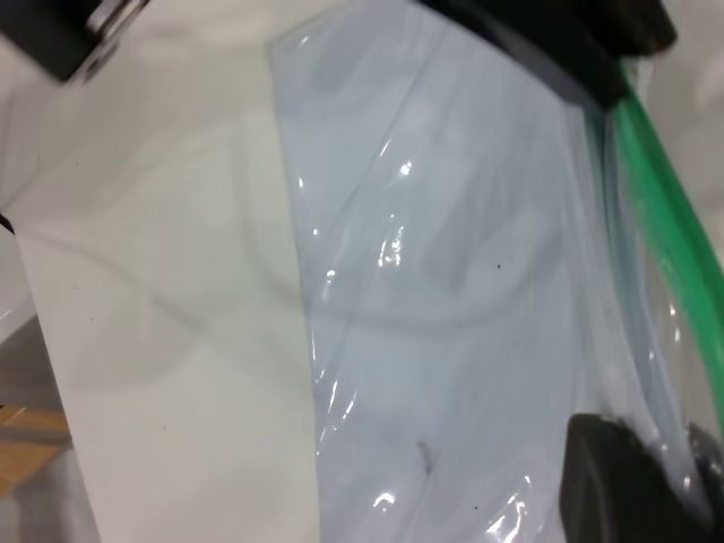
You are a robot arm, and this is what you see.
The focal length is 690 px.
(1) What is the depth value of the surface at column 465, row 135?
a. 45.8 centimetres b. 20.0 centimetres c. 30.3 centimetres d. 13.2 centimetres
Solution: c.
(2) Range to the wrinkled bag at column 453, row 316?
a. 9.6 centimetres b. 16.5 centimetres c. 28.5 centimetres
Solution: c.
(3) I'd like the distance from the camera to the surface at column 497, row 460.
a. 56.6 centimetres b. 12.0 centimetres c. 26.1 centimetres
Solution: c.
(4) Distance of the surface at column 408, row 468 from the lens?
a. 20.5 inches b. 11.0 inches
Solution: b.
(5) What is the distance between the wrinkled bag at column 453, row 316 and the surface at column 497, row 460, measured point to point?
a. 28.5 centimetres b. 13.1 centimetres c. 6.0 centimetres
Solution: c.
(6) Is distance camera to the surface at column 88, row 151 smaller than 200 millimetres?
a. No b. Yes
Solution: a.
